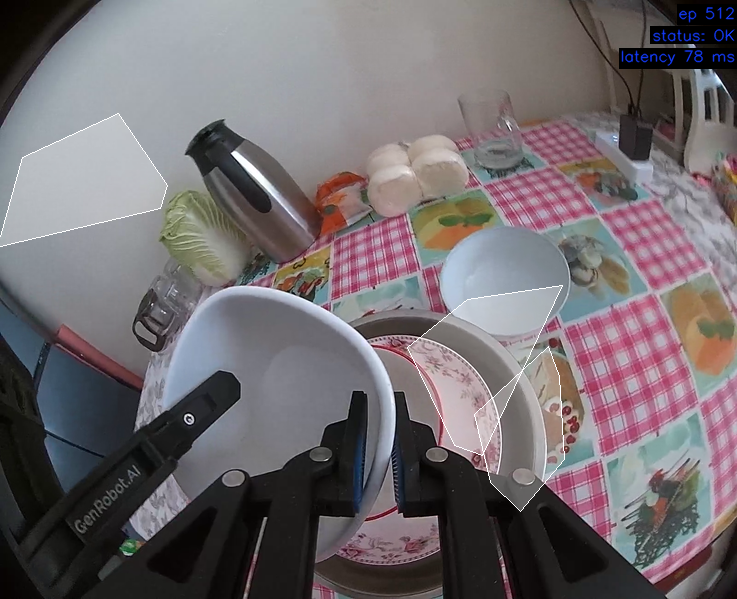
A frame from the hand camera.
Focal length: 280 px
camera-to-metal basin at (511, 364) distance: 174 mm.
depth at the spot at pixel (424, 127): 453 mm.
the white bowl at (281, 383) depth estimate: 146 mm.
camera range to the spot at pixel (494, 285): 245 mm.
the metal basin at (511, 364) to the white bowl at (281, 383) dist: 146 mm.
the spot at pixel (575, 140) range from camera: 314 mm.
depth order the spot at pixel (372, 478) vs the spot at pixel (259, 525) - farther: The spot at pixel (372, 478).
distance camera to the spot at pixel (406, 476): 70 mm.
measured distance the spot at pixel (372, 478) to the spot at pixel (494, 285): 214 mm.
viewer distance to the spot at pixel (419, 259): 336 mm.
